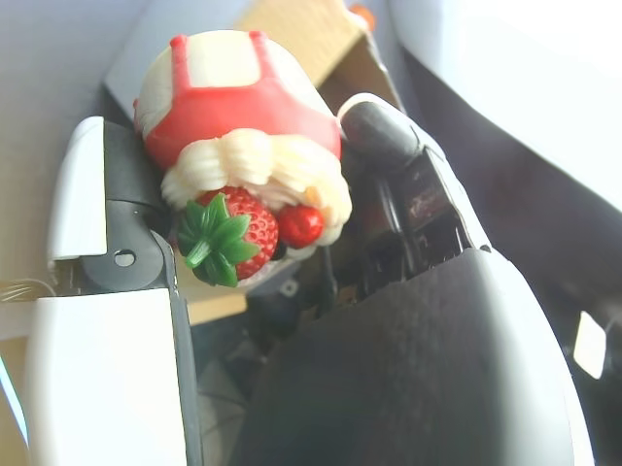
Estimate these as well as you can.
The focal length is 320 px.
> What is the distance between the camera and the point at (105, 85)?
25.7 cm.
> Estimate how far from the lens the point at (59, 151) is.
26.9 cm.
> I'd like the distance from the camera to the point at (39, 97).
23.2 cm.
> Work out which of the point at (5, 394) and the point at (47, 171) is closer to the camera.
The point at (47, 171).
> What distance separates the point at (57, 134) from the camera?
25.9 cm.
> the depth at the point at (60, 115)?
25.0 cm.
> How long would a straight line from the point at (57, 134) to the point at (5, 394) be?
52.8 cm.
